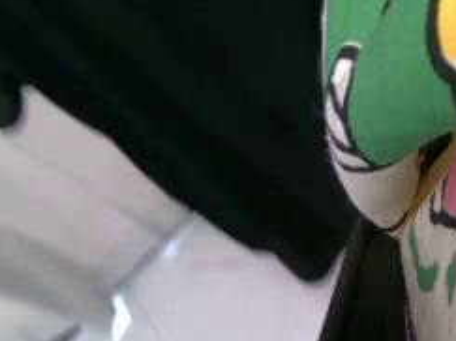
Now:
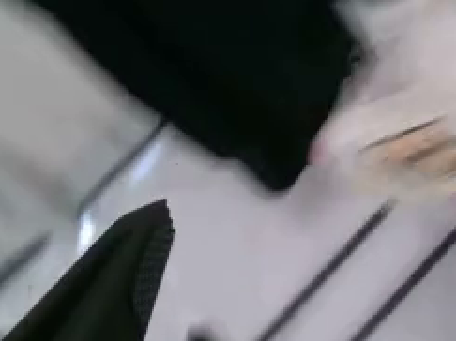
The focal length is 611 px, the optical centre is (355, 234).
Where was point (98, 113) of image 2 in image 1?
[133, 203]
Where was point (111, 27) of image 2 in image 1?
[172, 146]
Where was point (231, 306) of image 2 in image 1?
out of view
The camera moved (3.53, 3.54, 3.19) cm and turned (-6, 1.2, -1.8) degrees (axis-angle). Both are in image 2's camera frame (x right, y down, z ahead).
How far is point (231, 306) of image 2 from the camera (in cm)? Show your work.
In image 1: out of view, so can't triangulate
Depth ~ 125.2 cm
